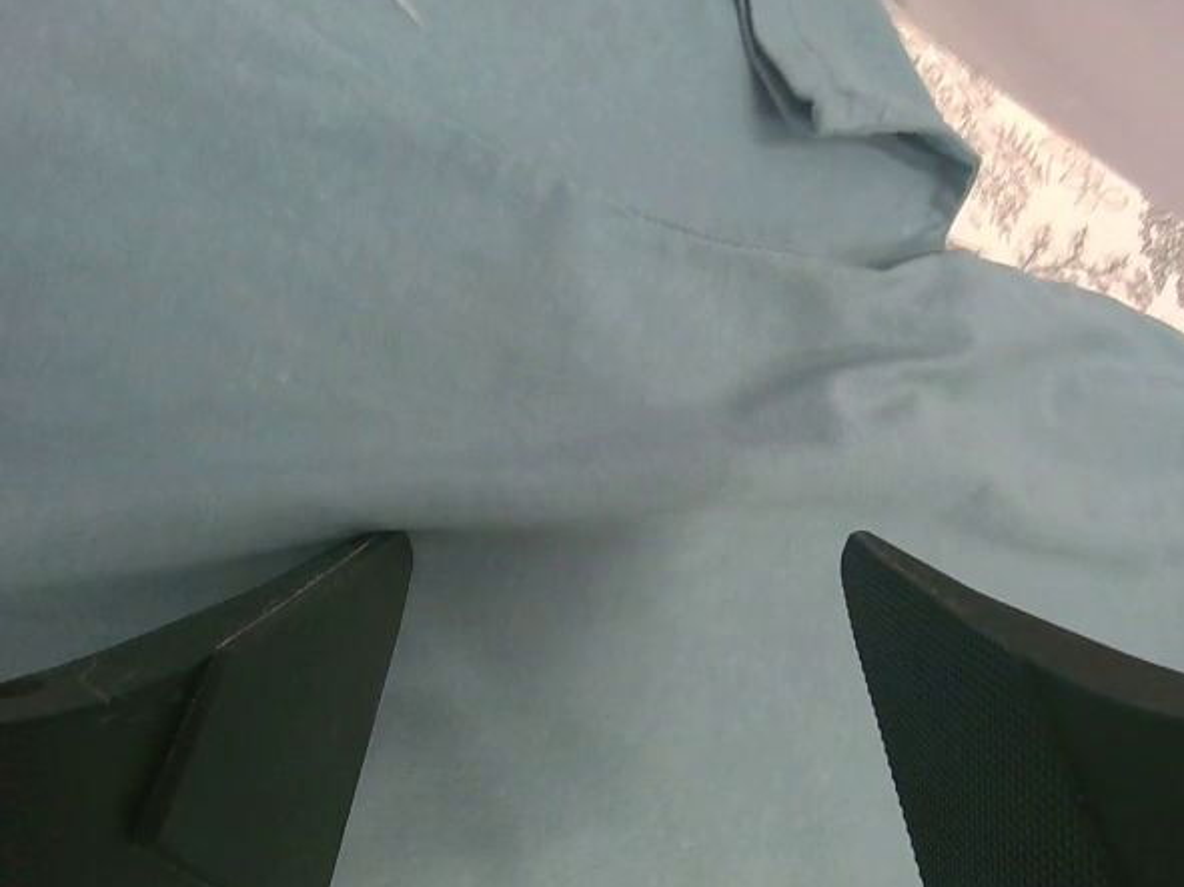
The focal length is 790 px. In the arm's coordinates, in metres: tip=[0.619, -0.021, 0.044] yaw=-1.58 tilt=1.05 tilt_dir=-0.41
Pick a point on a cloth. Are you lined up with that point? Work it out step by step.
Cloth: at (527, 271)
Going straight down, the gripper lands at: (555, 537)
Error right in the picture ≈ -0.010 m
Error up in the picture ≈ 0.056 m
Picture right, in the arm's axes = (cos(yaw), sin(yaw)) = (cos(-1.58), sin(-1.58)) = (-0.009, -1.000)
Picture up, in the arm's axes = (-sin(yaw), cos(yaw)) = (1.000, -0.009)
Move = error right · picture right + error up · picture up = -0.010 · (-0.009, -1.000) + 0.056 · (1.000, -0.009) = (0.056, 0.009) m
Target = tip + move = (0.619, -0.021) + (0.056, 0.009) = (0.675, -0.012) m
Distance to move = √(0.056² + 0.009²) = 0.057 m
Lined up (within 0.02 m)? 0.057 ≥ 0.02, so no
